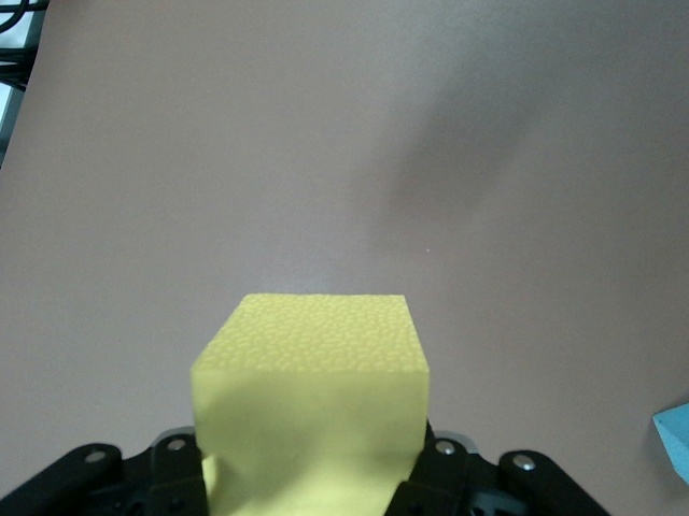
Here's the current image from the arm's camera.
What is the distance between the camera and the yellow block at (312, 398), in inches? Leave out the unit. 4.1
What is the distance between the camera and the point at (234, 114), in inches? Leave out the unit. 13.5
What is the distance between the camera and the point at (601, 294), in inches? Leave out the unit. 13.5
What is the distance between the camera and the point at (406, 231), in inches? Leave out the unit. 13.7
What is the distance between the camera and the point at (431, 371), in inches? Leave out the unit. 14.6
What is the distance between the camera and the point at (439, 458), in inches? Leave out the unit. 4.3
